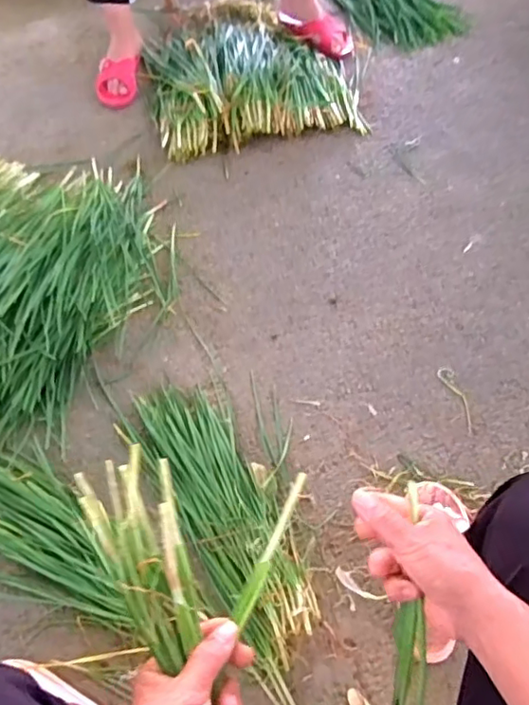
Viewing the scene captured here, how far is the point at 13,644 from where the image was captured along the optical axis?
0.762 metres

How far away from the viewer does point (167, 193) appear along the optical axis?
4.013 ft

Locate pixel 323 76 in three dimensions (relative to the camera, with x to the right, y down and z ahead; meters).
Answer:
(0.146, -0.679, 1.427)

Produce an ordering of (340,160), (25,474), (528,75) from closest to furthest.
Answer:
(25,474), (340,160), (528,75)

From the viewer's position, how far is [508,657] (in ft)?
1.189

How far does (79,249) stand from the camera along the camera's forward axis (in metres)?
1.038

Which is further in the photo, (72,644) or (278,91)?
(278,91)

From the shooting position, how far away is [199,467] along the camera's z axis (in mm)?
857

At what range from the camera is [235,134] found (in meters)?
1.288

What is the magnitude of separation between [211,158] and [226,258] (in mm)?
292

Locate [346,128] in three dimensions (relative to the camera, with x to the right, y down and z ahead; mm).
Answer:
(191, -520, 1345)

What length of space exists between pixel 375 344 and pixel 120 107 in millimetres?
891

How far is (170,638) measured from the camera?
399mm

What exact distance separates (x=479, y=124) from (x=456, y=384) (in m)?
0.731

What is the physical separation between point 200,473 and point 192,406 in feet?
0.425

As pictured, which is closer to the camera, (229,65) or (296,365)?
(296,365)

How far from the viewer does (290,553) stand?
79.3cm

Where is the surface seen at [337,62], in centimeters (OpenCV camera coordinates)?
(19.2, -75.8, 151.7)

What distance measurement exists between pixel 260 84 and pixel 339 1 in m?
0.536

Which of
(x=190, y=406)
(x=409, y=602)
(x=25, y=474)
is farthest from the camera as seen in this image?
(x=190, y=406)

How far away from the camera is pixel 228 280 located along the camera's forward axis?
110.2cm

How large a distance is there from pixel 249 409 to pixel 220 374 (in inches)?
3.33
